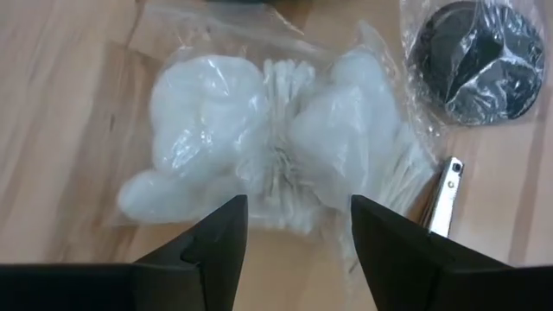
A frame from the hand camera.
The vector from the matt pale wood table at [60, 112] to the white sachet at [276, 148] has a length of 9.5 centimetres.
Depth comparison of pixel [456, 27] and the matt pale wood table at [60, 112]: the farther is pixel [456, 27].
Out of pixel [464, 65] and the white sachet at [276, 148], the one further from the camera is pixel [464, 65].
